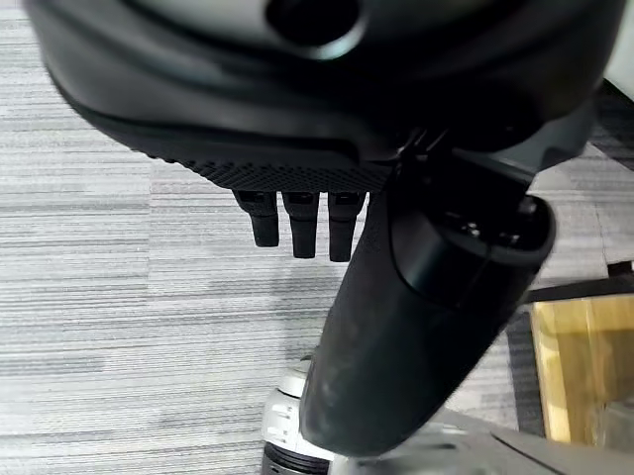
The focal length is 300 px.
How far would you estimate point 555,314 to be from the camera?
0.503 m

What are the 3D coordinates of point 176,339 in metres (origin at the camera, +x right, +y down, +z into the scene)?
(-0.279, 0.163, 0.539)

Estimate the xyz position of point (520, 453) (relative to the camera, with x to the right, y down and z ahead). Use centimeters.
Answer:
(11.9, 12.9, 18.9)

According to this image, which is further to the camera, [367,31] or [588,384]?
[588,384]

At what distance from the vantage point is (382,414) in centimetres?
7.4

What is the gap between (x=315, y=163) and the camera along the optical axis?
0.227ft

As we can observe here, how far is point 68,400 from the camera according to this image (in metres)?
0.506

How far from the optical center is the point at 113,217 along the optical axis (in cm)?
56.0

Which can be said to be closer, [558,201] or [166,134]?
[166,134]

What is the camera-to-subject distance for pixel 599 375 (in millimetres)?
489

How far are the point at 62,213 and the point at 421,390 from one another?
2.359ft

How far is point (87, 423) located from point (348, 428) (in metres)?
0.640

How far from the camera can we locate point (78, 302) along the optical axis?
0.533 m

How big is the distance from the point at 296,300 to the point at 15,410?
50.9 cm

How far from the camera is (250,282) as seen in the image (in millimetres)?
566

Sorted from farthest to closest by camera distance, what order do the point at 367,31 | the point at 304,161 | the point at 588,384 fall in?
the point at 588,384
the point at 304,161
the point at 367,31

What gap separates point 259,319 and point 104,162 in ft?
1.383

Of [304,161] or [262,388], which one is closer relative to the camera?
[304,161]

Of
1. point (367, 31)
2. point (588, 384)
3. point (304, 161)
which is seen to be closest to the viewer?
point (367, 31)

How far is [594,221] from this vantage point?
0.638m

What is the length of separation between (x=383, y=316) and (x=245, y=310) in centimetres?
53.4

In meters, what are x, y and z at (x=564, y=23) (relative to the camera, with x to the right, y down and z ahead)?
(0.031, -0.030, 0.039)

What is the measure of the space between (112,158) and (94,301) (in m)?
0.270
